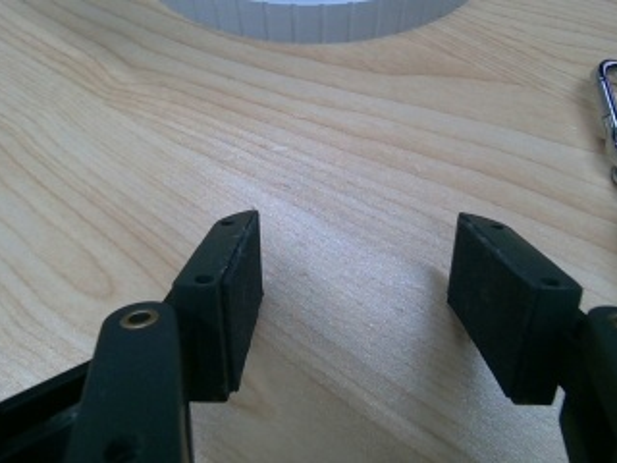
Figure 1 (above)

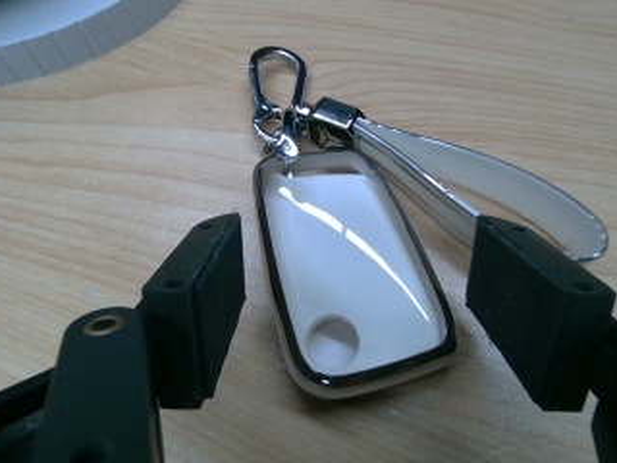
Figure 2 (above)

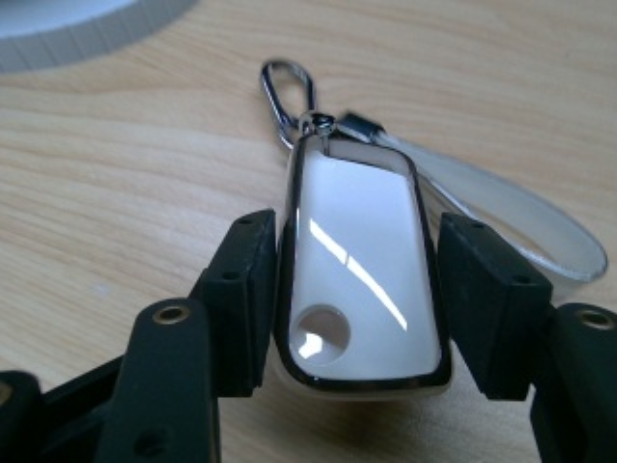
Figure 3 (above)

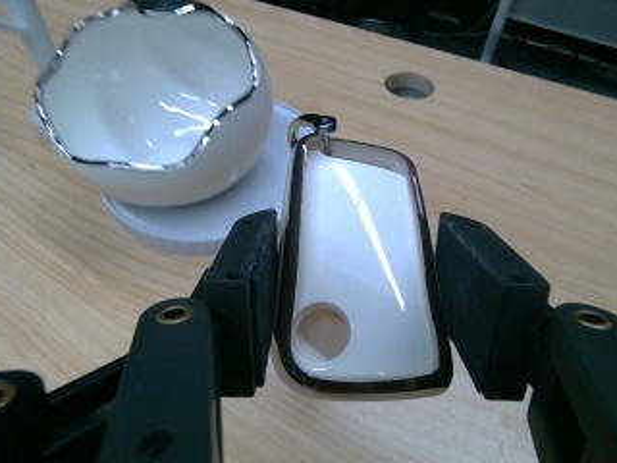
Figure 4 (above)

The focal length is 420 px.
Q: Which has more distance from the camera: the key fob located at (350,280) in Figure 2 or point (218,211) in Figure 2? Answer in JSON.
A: {"result": "point (218,211) in Figure 2"}
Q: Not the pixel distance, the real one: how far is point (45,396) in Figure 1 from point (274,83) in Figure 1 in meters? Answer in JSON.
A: {"result_m": 0.117}
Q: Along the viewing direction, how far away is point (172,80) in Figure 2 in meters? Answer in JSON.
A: {"result_m": 0.164}
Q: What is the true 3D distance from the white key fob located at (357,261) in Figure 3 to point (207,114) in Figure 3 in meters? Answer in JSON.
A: {"result_m": 0.095}
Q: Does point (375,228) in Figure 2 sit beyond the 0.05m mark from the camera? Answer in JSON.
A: {"result": true}
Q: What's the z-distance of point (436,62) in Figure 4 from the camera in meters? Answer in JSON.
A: {"result_m": 0.442}
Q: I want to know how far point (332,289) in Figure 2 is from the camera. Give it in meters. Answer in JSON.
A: {"result_m": 0.103}
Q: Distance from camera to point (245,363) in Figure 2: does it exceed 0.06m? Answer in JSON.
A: {"result": true}
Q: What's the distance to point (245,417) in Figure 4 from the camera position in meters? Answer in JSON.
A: {"result_m": 0.212}
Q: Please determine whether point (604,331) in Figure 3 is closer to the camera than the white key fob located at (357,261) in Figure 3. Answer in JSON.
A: {"result": true}
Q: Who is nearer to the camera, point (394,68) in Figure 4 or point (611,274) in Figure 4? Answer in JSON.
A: {"result": "point (611,274) in Figure 4"}
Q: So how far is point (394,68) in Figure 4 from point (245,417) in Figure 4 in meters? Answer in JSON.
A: {"result_m": 0.365}
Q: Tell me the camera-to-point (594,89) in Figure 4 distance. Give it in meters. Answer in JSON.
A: {"result_m": 1.635}
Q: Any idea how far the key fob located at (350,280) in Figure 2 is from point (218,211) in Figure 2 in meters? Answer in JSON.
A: {"result_m": 0.052}
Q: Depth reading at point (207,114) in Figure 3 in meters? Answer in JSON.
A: {"result_m": 0.159}
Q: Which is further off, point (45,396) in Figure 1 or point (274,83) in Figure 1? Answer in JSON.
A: {"result": "point (274,83) in Figure 1"}
